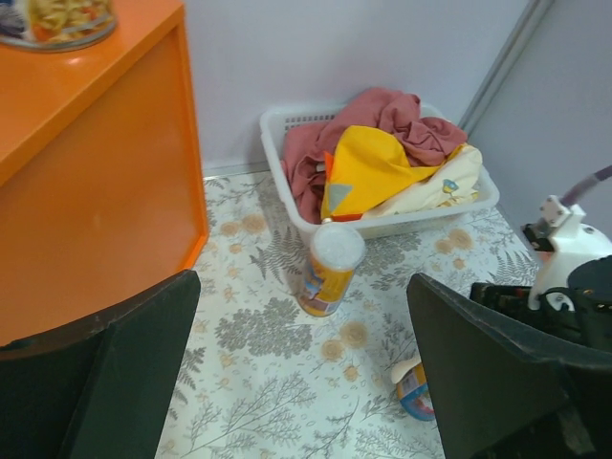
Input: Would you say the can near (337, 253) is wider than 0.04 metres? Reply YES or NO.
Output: YES
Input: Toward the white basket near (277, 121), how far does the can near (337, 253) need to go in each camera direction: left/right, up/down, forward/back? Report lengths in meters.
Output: left: 0.085 metres, then up: 0.214 metres, then forward: 0.200 metres
